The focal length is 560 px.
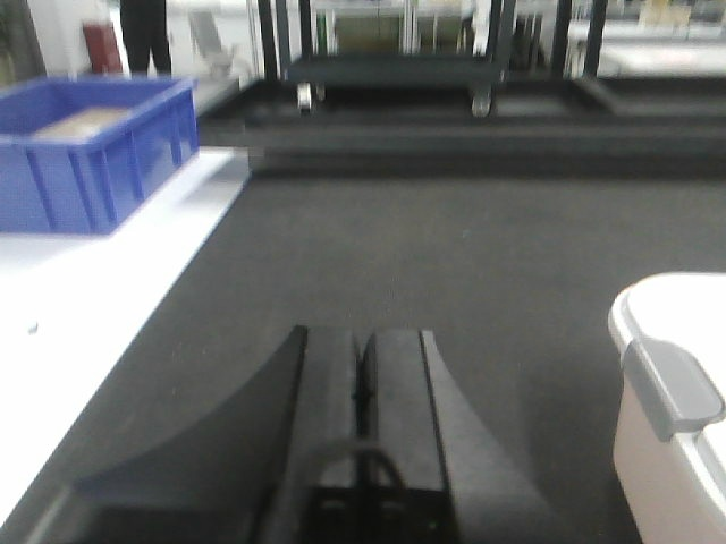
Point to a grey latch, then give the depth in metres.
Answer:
(672, 389), 0.280 metres

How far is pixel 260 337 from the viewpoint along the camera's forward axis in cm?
57.7

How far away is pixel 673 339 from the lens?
0.321m

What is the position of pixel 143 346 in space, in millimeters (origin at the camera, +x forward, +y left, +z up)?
(577, 210, -101)

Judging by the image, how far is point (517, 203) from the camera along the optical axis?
86.6 centimetres

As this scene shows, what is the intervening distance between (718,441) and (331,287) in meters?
0.449

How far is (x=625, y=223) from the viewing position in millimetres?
791

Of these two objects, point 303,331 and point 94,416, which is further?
point 94,416

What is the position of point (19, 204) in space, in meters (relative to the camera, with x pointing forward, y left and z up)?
(0.828, 0.482, 0.063)

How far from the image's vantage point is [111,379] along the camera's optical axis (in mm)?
531

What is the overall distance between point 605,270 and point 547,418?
27.8 cm

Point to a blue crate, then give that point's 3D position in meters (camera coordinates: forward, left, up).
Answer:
(92,149), at (0.784, 0.356, 0.137)

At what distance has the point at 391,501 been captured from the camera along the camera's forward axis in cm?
7.2

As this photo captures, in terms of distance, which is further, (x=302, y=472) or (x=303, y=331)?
(x=303, y=331)

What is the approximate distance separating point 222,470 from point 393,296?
0.581m

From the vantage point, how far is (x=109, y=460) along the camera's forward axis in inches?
17.27

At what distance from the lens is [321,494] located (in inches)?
2.82

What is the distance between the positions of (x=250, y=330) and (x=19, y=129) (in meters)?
0.698

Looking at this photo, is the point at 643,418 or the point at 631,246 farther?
the point at 631,246
